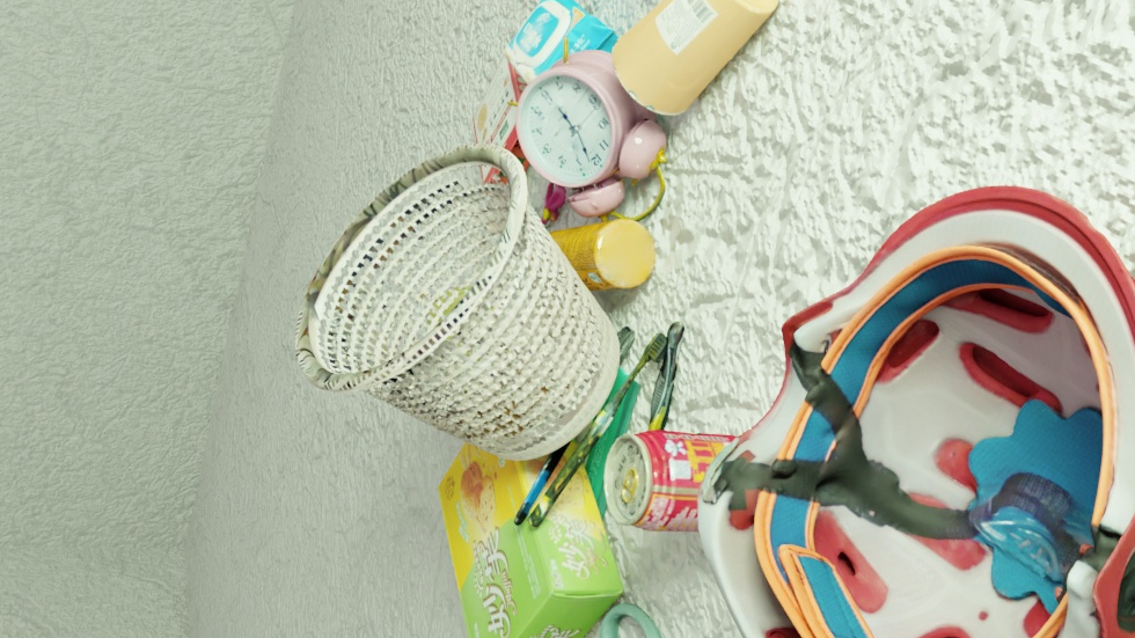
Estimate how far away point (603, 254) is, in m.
0.90
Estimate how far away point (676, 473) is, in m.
0.69
